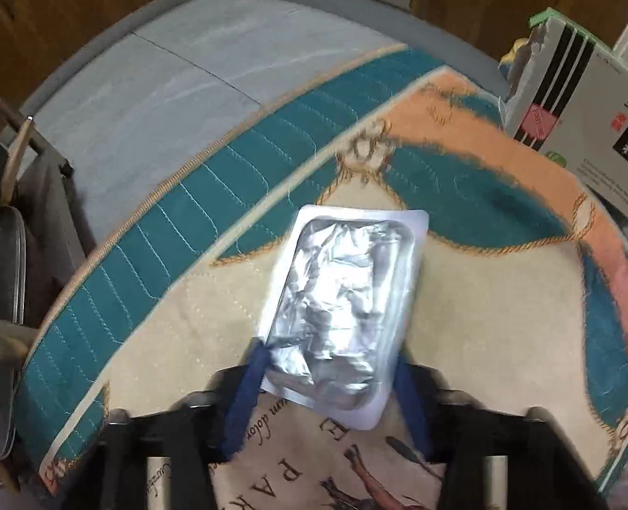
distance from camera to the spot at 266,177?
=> 162 millimeters.
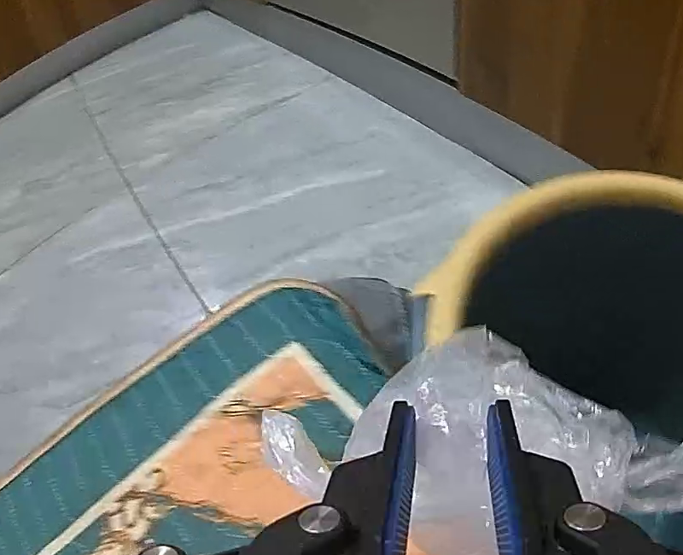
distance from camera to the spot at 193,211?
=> 772 millimeters.
